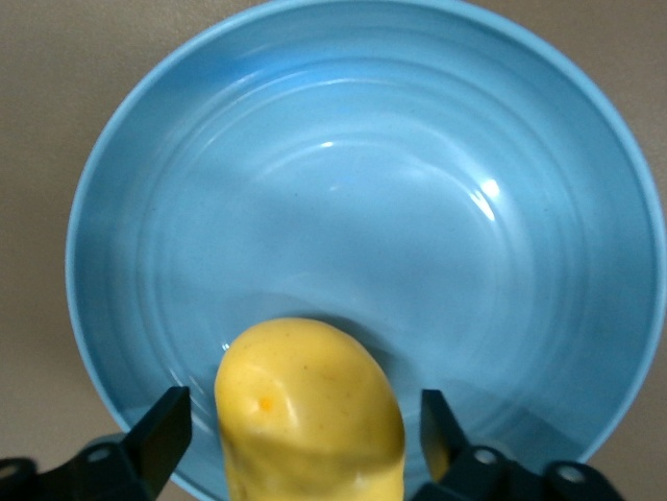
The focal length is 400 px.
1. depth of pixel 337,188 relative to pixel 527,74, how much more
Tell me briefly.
I'd say 0.9 inches.
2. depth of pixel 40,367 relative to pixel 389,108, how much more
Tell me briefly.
I'd say 1.7 inches.
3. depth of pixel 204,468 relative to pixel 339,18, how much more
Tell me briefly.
I'd say 1.8 inches.
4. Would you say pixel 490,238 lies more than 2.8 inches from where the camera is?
Yep
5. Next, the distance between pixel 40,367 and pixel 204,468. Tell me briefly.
~3.5 inches
